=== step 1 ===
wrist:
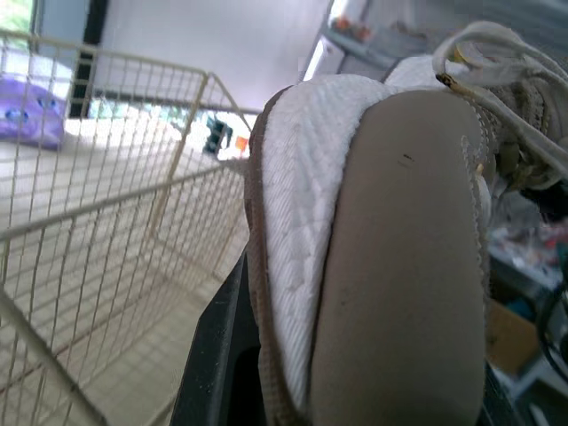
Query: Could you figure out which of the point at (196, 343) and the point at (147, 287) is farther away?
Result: point at (147, 287)
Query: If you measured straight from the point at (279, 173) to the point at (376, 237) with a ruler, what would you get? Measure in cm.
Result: 2
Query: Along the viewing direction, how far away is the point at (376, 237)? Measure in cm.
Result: 6
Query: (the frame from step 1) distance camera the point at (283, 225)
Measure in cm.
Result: 6
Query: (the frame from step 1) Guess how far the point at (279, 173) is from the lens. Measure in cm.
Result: 6
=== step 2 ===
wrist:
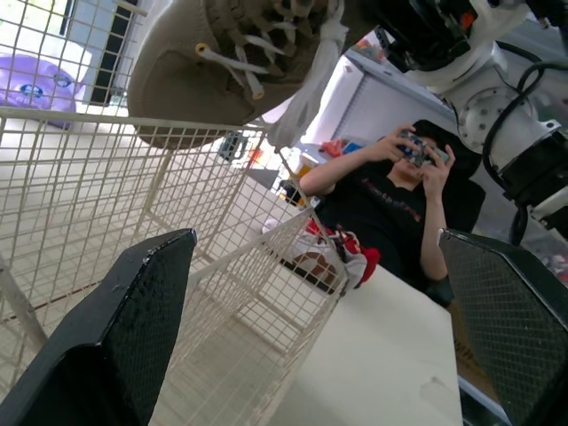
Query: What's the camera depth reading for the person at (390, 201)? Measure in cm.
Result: 111
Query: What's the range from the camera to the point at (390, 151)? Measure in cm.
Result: 97
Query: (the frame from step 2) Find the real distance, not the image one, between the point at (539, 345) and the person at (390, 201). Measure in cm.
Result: 109
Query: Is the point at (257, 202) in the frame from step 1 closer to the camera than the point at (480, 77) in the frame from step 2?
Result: yes
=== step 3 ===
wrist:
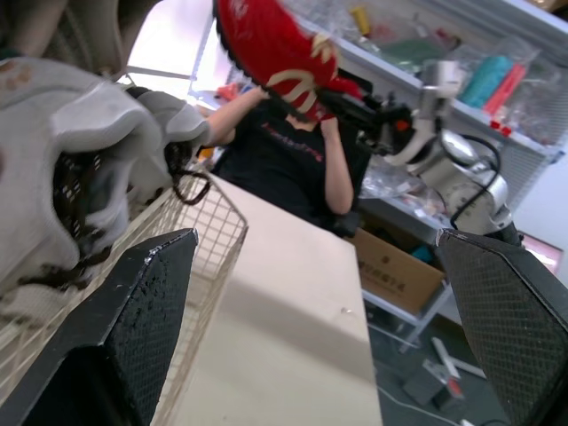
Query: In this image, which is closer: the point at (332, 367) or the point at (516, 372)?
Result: point at (516, 372)
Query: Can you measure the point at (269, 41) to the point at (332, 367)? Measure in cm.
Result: 33
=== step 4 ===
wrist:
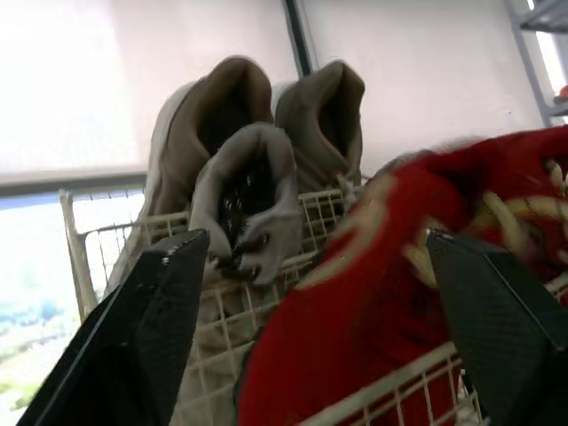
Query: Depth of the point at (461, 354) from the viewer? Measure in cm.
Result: 9
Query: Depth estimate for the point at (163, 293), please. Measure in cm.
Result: 7
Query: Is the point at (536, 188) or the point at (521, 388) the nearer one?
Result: point at (521, 388)
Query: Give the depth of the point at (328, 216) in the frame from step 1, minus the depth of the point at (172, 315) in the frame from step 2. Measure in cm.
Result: -2
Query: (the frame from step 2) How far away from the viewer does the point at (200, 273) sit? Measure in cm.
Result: 15
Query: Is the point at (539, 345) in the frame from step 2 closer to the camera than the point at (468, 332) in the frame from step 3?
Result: yes
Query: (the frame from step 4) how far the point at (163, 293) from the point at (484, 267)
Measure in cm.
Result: 7
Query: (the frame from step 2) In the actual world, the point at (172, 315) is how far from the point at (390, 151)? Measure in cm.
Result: 96
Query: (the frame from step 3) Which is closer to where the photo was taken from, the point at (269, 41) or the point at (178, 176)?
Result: point at (178, 176)
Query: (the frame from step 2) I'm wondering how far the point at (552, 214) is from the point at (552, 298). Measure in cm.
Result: 26
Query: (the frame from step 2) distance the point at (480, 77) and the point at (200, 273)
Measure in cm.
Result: 27
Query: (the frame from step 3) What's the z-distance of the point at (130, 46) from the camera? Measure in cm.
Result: 24
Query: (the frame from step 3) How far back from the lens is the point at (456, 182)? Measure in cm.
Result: 40
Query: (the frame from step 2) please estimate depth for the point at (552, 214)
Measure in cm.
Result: 26
